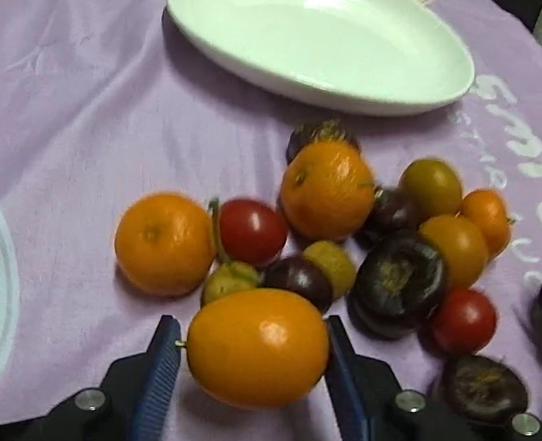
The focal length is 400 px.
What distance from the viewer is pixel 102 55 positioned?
25.2cm

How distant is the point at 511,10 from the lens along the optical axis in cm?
125.9

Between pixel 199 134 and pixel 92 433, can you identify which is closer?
pixel 92 433

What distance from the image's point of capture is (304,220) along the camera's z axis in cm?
17.2

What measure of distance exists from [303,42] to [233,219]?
201 millimetres

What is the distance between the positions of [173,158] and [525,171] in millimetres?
255

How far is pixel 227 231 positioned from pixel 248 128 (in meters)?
0.092

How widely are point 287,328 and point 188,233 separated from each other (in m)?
0.059

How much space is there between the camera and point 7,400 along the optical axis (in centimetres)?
11.4

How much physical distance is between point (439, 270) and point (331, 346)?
72 millimetres

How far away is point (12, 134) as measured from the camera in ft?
0.630

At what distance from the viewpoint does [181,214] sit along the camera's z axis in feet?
0.474

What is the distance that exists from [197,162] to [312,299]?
0.104 meters

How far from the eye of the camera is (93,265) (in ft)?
0.522

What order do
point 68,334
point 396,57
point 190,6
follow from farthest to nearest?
point 396,57
point 190,6
point 68,334

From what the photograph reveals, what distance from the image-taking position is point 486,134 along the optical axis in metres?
0.281

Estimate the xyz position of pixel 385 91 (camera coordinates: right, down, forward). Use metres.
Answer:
(0.085, -0.095, 0.276)

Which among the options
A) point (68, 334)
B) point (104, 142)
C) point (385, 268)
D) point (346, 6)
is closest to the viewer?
point (68, 334)

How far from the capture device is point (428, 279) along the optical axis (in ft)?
0.497

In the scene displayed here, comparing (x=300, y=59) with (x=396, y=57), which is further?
(x=396, y=57)

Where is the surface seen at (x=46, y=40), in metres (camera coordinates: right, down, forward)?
(-0.176, -0.145, 0.259)

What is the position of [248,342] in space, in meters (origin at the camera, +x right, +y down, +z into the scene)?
(-0.005, 0.031, 0.097)

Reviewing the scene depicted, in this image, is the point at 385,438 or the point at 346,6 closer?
the point at 385,438
